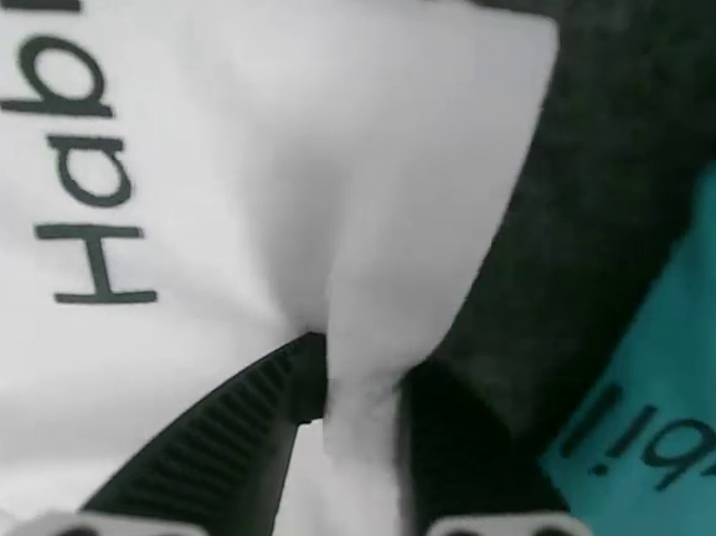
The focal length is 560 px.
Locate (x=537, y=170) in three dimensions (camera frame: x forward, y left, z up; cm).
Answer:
(9.9, -3.2, 1.7)

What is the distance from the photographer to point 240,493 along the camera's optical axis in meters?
0.087

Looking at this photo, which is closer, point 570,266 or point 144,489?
point 144,489

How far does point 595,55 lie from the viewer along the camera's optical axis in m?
0.089

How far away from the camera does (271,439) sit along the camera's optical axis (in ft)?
0.326

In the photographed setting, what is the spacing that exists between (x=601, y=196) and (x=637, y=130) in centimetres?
1.3

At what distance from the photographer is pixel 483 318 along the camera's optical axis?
11.6cm

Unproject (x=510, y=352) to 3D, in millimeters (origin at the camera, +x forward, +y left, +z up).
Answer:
(120, -33, -18)

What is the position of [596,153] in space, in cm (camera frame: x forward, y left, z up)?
(9.7, -4.2, 2.0)

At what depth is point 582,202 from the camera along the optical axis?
102 millimetres

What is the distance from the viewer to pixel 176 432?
9.5 centimetres

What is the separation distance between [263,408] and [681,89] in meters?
0.090

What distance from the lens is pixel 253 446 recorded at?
0.096 m

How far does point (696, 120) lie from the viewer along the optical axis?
93mm

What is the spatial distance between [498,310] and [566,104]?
0.043m

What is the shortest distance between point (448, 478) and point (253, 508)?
0.100ft

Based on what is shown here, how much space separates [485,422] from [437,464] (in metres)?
0.016

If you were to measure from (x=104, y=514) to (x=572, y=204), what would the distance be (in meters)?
0.090

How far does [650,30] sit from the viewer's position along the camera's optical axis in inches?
3.40

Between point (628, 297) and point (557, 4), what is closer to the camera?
point (557, 4)
